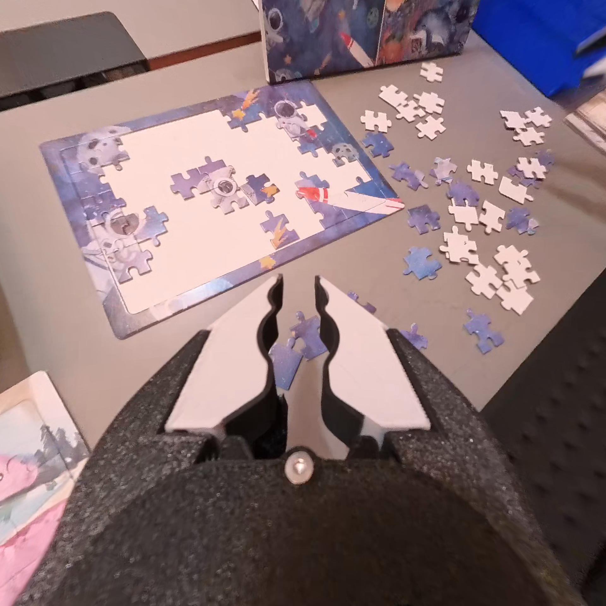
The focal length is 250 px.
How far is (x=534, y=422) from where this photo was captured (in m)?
0.204

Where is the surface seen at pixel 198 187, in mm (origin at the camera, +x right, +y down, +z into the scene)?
(-105, -116, 255)

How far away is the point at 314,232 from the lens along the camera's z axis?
257 millimetres

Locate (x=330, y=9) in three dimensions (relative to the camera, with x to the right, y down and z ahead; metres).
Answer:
(0.031, -0.325, 0.281)

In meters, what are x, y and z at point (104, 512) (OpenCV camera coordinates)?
(-0.038, 0.040, 0.049)

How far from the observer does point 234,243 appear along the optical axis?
9.59 inches

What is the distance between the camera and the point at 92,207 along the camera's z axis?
23.5 centimetres

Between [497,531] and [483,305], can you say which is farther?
[483,305]

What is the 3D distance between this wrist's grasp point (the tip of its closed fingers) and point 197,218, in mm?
155

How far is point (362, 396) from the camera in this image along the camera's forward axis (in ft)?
0.231

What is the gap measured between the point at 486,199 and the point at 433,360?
209 millimetres

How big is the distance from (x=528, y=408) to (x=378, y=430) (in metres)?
0.228

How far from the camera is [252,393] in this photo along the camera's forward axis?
71 mm

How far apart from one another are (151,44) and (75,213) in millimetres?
244

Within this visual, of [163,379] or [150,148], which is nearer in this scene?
[163,379]

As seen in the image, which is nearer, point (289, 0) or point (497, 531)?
point (497, 531)

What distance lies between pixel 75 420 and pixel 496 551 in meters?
0.248

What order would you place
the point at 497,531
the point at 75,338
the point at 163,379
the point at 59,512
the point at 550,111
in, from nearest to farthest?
the point at 497,531
the point at 163,379
the point at 59,512
the point at 75,338
the point at 550,111

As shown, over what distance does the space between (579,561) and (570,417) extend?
0.093 m

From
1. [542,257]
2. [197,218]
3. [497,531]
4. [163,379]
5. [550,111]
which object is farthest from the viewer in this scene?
[550,111]

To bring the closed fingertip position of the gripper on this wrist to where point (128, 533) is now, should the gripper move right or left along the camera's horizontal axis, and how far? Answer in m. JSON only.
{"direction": "left", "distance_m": 0.029}

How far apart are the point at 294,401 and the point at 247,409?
0.490ft

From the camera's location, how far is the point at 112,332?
0.206 meters

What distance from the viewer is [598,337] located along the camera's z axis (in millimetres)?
235

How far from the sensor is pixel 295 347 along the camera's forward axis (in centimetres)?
22.0

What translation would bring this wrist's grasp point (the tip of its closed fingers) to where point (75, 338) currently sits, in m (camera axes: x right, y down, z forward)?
(-0.180, 0.042, 0.048)

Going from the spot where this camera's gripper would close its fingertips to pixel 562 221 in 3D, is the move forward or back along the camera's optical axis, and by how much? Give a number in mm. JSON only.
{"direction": "forward", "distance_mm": 148}
